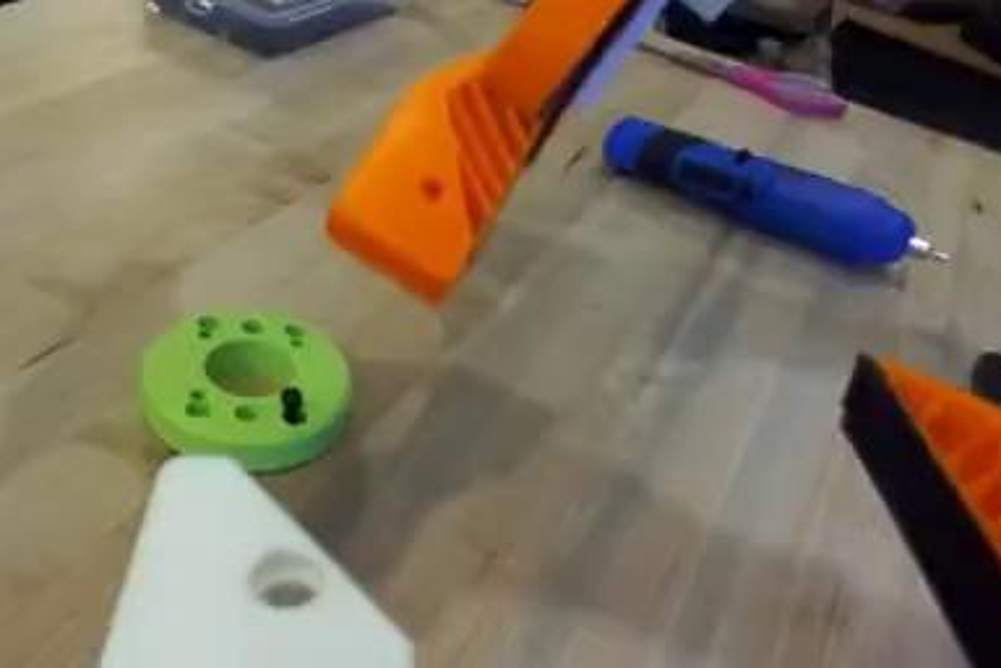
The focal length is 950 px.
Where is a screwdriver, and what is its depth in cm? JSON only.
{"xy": [788, 202], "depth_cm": 60.6}
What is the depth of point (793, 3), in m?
1.499
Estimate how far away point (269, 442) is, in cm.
37.3
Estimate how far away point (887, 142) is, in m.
0.820
